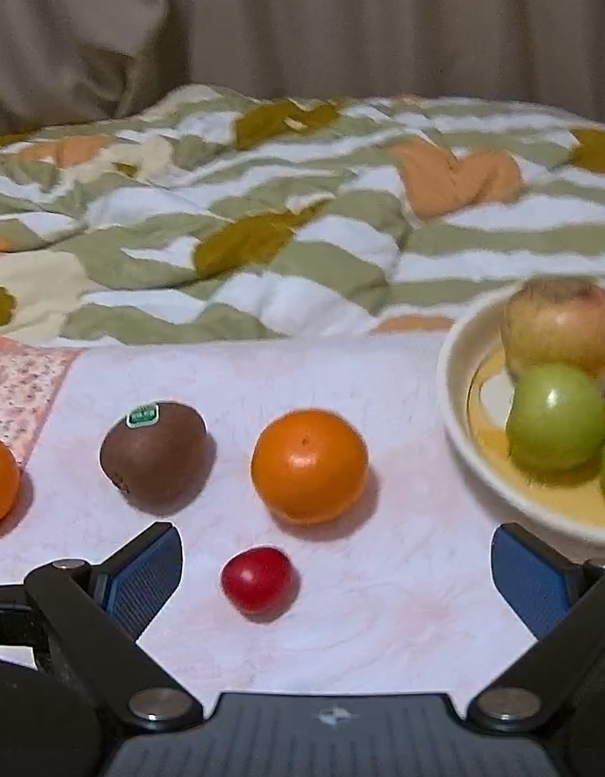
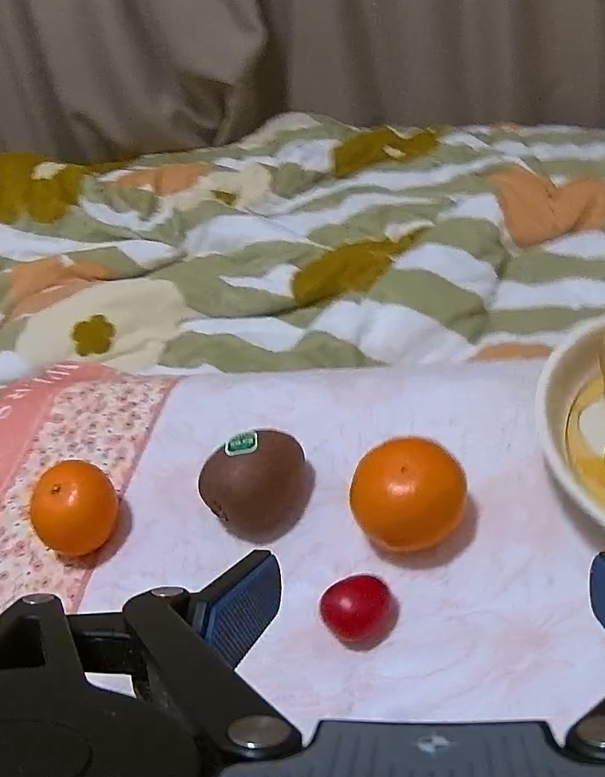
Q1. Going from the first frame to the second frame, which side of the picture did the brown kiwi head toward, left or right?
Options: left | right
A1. right

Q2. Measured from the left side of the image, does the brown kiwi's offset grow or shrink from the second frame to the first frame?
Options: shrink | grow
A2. shrink

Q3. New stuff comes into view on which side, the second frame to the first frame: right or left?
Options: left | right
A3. right

